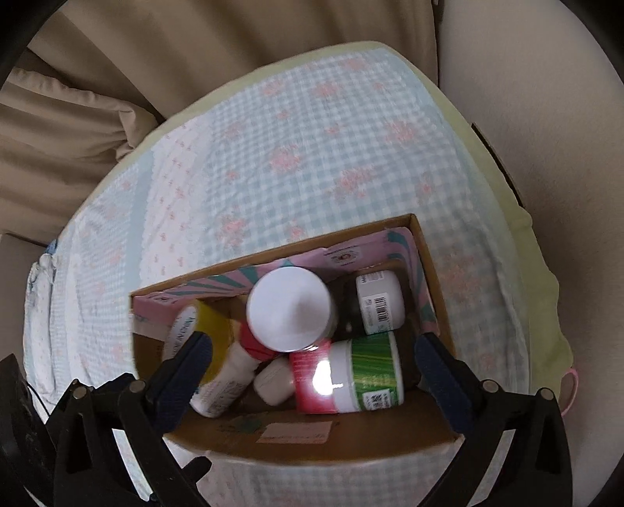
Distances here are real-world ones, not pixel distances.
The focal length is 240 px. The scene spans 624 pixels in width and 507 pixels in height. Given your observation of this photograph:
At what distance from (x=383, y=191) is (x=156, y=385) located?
276 mm

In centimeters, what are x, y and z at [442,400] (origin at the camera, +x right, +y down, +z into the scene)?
(5.2, 5.4, 7.4)

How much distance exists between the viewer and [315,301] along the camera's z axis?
181 mm

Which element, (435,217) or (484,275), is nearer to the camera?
(484,275)

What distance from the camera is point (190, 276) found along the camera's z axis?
8.02 inches

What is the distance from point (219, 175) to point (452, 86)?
0.620m

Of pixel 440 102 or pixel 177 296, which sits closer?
pixel 177 296

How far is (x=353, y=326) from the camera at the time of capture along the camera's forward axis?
0.200 meters

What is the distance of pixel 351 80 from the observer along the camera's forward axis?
12.44 inches

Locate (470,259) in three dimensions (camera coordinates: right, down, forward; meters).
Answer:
(0.171, -0.007, 0.216)

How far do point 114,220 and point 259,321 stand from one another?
560 mm

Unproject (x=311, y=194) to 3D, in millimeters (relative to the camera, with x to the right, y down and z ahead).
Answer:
(0, -89, 290)

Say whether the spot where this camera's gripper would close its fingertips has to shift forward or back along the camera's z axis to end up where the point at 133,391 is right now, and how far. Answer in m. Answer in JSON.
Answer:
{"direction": "back", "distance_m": 0.071}

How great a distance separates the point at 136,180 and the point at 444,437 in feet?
2.317

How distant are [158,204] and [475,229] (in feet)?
1.717

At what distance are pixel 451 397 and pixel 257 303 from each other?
156mm

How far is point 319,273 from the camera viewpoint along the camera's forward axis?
221mm

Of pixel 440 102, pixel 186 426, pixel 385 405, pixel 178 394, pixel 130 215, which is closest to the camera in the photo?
pixel 178 394

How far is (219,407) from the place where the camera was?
0.224 metres

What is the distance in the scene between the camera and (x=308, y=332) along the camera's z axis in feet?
0.577

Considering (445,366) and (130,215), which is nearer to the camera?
(445,366)

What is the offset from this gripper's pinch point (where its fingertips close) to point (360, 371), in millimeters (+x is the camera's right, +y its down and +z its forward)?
(36, 45, 39)

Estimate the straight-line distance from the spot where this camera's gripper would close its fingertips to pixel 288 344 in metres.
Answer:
0.057

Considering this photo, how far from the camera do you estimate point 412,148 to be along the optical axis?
261 millimetres

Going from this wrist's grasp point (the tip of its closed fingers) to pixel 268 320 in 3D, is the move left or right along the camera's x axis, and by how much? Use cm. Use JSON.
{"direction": "left", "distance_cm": 3.5}

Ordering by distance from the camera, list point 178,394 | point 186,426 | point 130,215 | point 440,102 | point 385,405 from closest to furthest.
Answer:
1. point 178,394
2. point 385,405
3. point 186,426
4. point 440,102
5. point 130,215

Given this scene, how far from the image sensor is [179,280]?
0.208 meters
